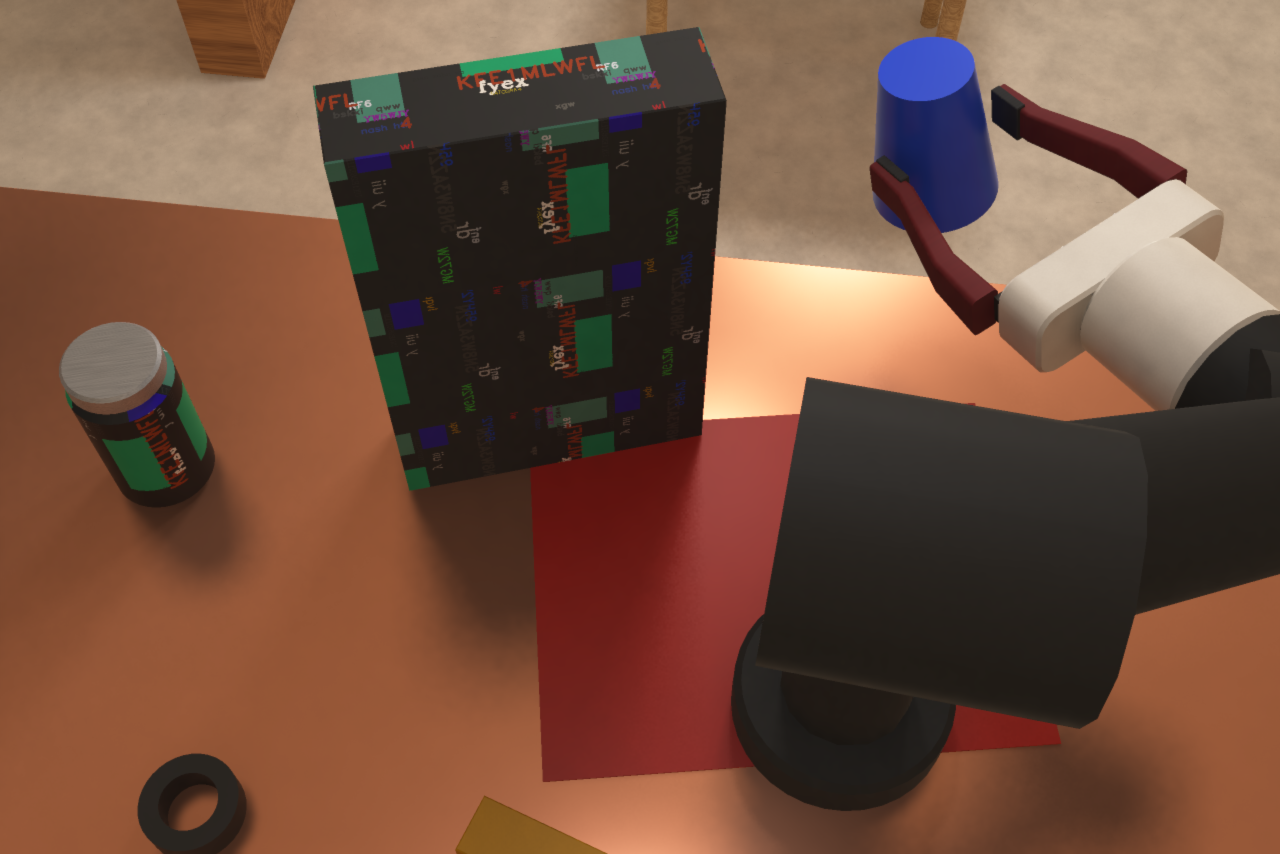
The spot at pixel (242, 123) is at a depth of 2123 millimeters.
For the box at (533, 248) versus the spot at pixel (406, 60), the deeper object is the spot at pixel (406, 60).
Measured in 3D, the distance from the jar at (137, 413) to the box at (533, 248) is 258 millimeters.
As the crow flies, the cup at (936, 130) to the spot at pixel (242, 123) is 1579 millimeters.
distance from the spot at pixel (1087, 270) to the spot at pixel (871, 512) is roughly 351 millimeters
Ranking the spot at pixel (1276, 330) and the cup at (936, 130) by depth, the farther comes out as the cup at (936, 130).
